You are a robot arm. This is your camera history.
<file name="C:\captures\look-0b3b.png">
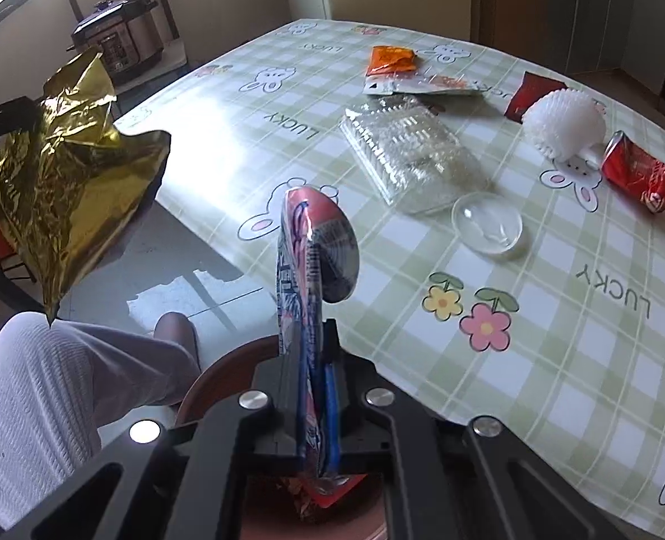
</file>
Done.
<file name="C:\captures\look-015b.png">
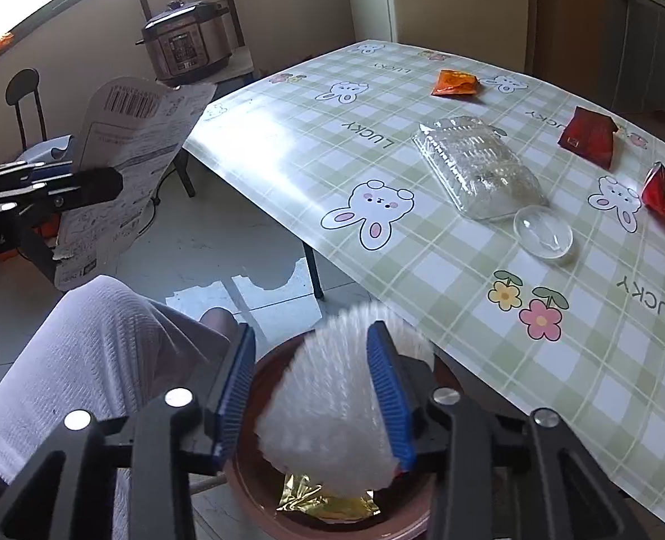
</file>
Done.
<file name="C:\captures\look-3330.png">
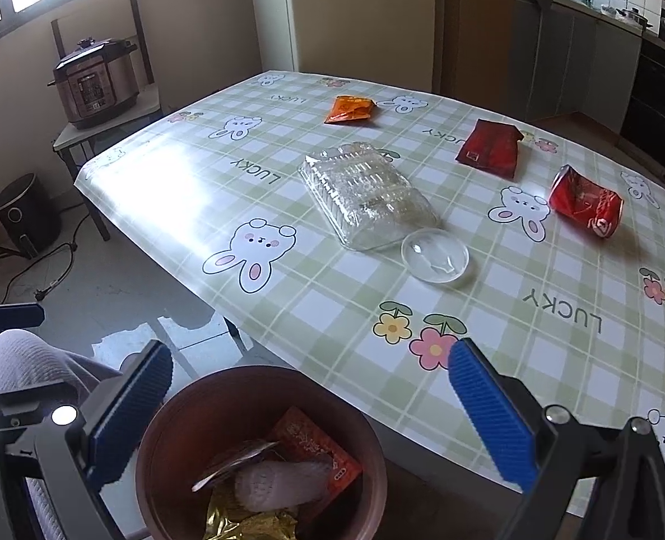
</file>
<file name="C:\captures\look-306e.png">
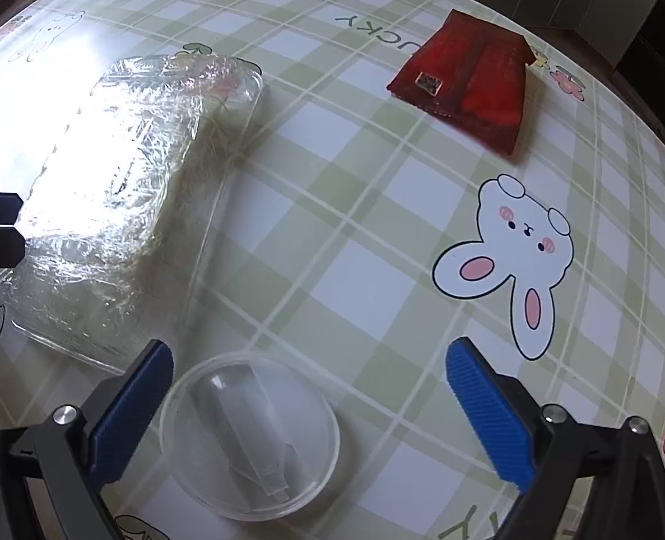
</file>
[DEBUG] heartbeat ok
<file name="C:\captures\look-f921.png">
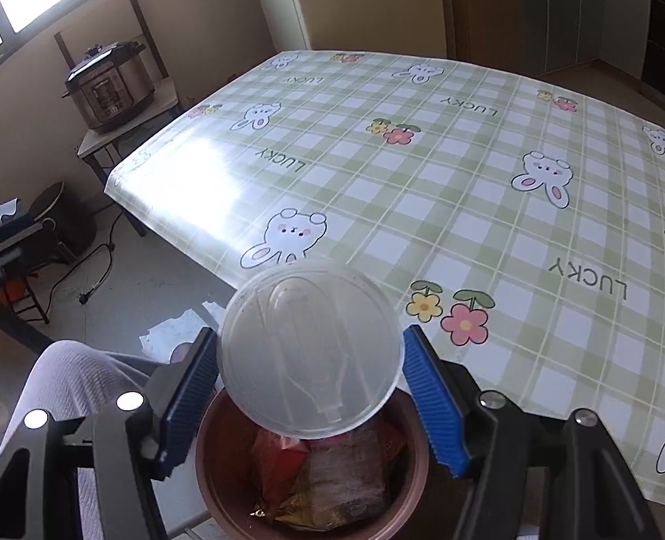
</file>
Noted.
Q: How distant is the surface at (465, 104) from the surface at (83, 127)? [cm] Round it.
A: 145 cm
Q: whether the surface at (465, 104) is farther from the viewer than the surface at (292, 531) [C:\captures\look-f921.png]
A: Yes
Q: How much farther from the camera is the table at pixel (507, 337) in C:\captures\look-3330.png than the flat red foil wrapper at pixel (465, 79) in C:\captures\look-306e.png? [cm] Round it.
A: 7 cm
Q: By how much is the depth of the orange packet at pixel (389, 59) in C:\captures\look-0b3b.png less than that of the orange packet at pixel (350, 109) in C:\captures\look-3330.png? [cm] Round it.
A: 8 cm
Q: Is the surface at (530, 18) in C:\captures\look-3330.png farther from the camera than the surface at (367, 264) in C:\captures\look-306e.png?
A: Yes
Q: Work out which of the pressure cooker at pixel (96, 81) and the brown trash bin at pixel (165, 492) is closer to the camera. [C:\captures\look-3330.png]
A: The brown trash bin
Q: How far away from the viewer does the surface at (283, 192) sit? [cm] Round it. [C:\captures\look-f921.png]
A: 41 cm
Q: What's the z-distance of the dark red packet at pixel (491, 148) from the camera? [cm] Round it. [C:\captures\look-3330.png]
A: 44 cm
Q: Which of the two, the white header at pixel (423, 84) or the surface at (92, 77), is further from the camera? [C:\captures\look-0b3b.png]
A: The white header at pixel (423, 84)
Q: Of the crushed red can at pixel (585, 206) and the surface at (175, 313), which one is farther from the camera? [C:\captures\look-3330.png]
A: The surface at (175, 313)
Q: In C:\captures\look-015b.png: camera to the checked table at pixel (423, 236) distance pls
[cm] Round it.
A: 32 cm
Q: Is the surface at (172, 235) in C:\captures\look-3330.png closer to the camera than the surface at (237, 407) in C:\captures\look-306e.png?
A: No
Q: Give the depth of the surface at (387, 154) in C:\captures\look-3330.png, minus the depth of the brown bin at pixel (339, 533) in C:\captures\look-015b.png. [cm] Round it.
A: 15 cm
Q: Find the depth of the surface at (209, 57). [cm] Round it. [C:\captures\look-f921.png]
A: 117 cm
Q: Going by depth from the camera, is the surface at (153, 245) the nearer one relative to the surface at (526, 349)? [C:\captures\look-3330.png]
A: No
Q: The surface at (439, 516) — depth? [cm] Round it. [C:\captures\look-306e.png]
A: 11 cm
